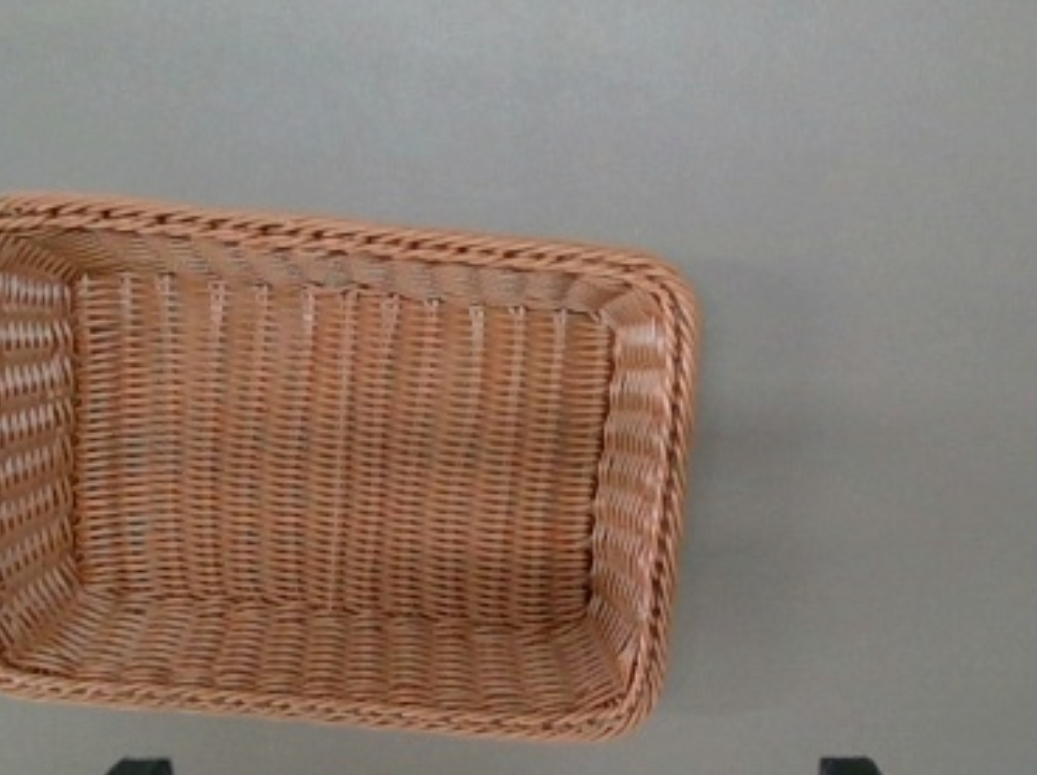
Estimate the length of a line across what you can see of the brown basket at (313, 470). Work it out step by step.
True span: about 23.7 cm
Edges: (290, 713), (330, 220)
Span in pixels = sqrt((330 - 290)^2 + (713 - 220)^2) = 495 px
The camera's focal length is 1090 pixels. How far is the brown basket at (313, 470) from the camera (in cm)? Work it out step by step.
Depth = focal length * true span / span in pixels = 1090 * 23.7 / 495 = 52.2 cm
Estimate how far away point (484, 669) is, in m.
0.554
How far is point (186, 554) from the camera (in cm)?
57.1
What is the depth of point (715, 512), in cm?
58.0
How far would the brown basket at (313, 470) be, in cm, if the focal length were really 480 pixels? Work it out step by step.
Depth = focal length * true span / span in pixels = 480 * 23.7 / 495 = 23.0 cm
